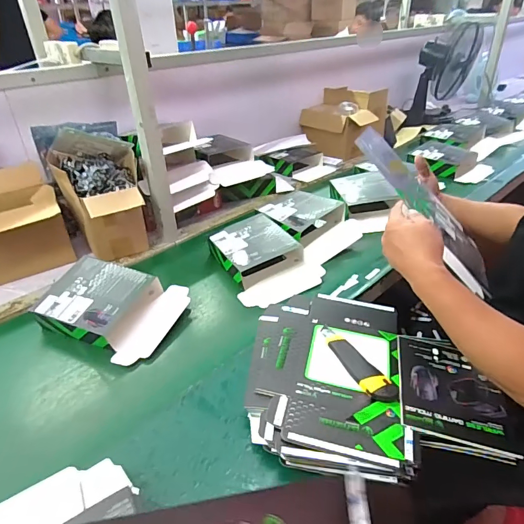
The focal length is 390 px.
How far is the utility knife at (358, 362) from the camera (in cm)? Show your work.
Edges: (321, 331), (398, 400)
Actual span across the view ≈ 16.5 cm
Apparent span = sqrt((398 - 321)^2 + (400 - 331)^2) = 103 px
Depth = focal length * actual span / apparent span = 390 * 16.5 / 103 = 62.5 cm
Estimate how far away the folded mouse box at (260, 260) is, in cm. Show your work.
Edges: (242, 219), (287, 298)
Actual span across the view ≈ 21.0 cm
Apparent span = sqrt((287 - 242)^2 + (298 - 219)^2) = 91 px
Depth = focal length * actual span / apparent span = 390 * 21.0 / 91 = 90.0 cm
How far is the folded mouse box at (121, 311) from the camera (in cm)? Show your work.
Edges: (60, 276), (166, 335)
Actual span across the view ≈ 23.7 cm
Apparent span = sqrt((166 - 60)^2 + (335 - 276)^2) = 121 px
Depth = focal length * actual span / apparent span = 390 * 23.7 / 121 = 76.4 cm
